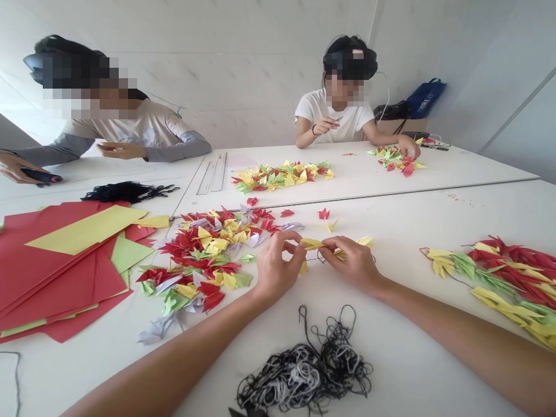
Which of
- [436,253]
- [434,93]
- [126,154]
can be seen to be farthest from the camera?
[434,93]

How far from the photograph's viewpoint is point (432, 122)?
150.8 cm

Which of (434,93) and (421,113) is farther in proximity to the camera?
(421,113)

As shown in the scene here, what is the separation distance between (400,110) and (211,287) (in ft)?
7.232

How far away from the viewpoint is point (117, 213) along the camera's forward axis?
544 millimetres

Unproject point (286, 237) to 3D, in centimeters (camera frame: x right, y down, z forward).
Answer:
(1.5, 5.6, 27.0)

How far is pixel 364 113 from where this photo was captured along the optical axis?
2.884 feet

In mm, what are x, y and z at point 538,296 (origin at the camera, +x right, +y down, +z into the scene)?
(428, 194, 237)

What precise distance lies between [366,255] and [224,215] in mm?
362

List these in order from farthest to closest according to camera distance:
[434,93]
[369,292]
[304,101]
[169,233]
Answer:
[434,93]
[304,101]
[169,233]
[369,292]

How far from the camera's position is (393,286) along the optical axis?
0.857 feet

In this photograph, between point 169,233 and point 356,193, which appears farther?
point 356,193

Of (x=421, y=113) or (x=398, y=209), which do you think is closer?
(x=398, y=209)

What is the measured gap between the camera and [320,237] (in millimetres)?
409

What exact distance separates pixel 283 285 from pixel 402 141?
84.5 cm

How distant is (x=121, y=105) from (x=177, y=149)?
0.261 meters

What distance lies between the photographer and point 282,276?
270 mm

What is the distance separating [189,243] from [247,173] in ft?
1.185

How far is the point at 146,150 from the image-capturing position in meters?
0.750

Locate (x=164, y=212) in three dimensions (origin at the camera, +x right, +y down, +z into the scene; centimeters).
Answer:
(-29.4, 1.5, 54.0)

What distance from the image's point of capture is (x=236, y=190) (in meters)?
0.592

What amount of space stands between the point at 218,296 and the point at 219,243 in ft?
0.386

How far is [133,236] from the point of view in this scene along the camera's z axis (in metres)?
0.482
